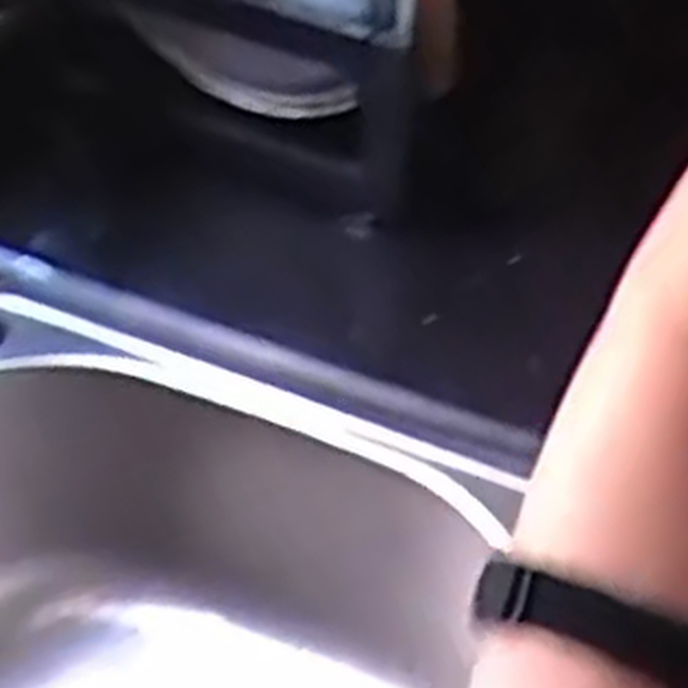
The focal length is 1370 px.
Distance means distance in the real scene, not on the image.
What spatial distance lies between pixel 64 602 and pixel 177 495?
0.289 ft

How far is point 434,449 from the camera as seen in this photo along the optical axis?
0.68 m

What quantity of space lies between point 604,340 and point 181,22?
1.410 feet

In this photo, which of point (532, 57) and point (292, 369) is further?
point (532, 57)

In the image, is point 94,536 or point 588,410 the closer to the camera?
point 588,410

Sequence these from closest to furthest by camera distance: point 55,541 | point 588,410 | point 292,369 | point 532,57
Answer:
point 588,410 < point 292,369 < point 55,541 < point 532,57

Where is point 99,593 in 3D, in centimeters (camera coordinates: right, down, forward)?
(-14.3, 14.7, 82.6)

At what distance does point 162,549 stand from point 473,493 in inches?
9.81

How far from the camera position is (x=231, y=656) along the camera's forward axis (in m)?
0.81

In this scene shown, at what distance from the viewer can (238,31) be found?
2.477 feet

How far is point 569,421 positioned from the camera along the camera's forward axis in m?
0.40

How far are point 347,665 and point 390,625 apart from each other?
0.03 metres

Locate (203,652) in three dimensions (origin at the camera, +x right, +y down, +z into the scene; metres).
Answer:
(-0.081, 0.179, 0.812)

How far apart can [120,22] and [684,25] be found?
1.625 ft

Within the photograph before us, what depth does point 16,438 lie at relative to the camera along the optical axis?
2.497 feet

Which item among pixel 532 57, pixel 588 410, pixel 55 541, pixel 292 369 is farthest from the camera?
pixel 532 57

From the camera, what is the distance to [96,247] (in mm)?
948

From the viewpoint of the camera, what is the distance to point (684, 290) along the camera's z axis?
0.37m

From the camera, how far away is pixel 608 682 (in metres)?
0.39

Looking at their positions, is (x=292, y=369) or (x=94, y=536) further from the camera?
(x=94, y=536)

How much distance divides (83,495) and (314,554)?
0.14m

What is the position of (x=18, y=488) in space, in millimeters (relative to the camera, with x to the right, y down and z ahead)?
(-179, 80, 782)

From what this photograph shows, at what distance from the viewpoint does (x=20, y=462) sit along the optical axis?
2.538 ft
